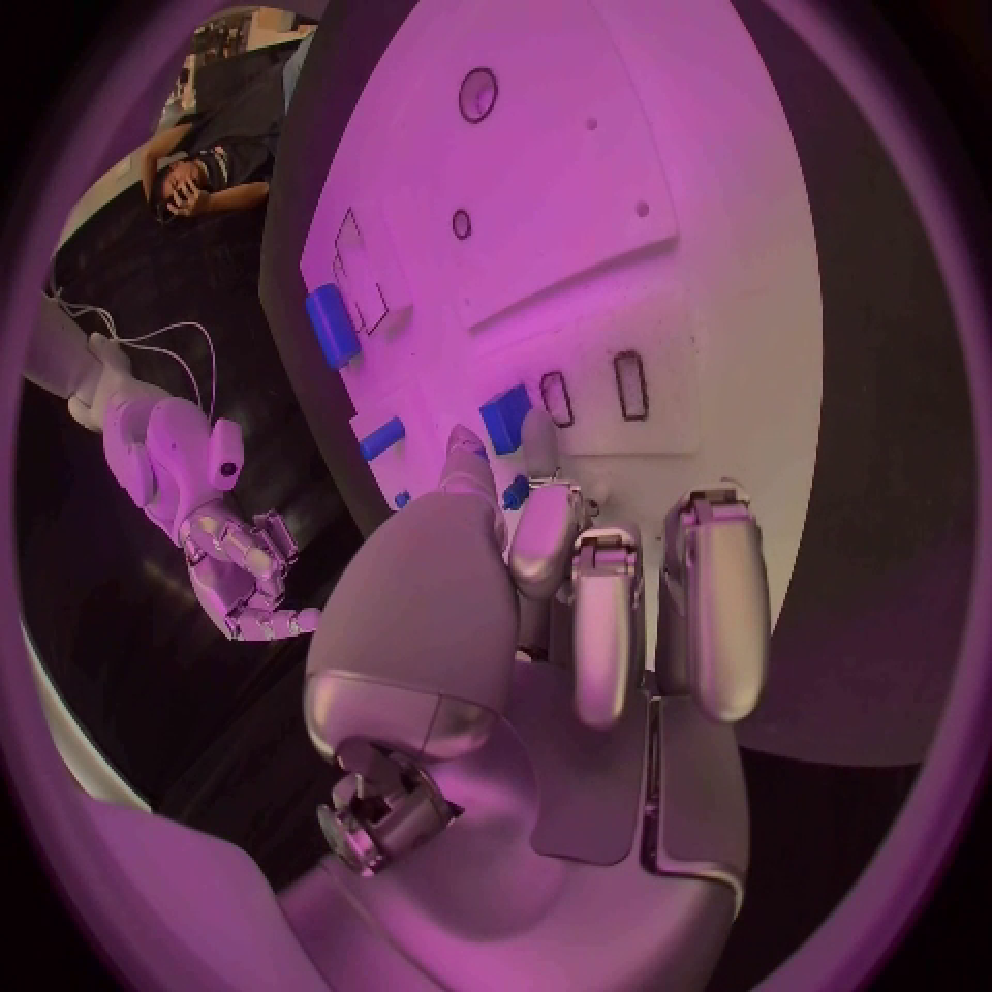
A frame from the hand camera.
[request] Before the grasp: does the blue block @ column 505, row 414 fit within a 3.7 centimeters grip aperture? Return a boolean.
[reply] True
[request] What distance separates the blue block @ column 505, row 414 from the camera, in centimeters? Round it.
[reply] Roughly 13 centimeters
